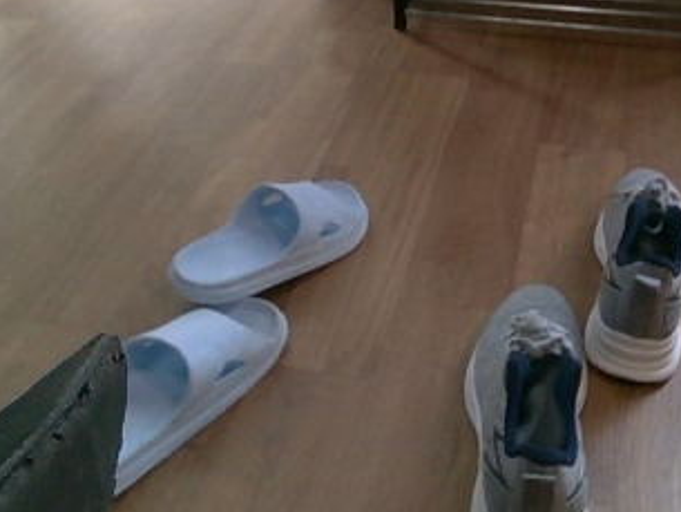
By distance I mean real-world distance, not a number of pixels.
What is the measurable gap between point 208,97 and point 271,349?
516 mm

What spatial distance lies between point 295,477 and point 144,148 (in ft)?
1.730

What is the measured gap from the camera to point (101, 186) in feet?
3.386

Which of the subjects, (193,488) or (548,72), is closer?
(193,488)

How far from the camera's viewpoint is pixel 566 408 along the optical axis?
0.578 meters

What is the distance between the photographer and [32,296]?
891mm

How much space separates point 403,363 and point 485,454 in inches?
7.31

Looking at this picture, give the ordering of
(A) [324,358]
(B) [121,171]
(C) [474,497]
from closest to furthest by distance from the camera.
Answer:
(C) [474,497] < (A) [324,358] < (B) [121,171]

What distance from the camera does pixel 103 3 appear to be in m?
1.468

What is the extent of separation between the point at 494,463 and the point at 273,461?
20.0cm

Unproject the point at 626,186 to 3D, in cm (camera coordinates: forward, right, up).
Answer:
(81.9, 27.0, 6.5)

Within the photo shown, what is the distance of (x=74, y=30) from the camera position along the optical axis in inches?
54.73

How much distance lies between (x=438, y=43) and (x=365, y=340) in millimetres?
621

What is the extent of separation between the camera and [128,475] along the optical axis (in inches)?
28.00

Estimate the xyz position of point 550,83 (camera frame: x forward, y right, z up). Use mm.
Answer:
(1172, 285, 233)

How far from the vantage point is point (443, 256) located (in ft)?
2.931

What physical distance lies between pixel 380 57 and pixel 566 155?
35.4 centimetres

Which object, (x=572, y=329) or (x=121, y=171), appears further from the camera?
(x=121, y=171)

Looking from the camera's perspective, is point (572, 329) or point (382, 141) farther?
point (382, 141)

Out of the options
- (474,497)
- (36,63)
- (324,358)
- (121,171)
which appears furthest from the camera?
(36,63)

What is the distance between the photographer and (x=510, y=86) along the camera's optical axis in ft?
3.843

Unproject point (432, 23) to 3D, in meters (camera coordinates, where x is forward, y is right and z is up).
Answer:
(1.343, 0.141, 0.359)

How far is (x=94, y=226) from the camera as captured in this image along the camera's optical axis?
971 mm
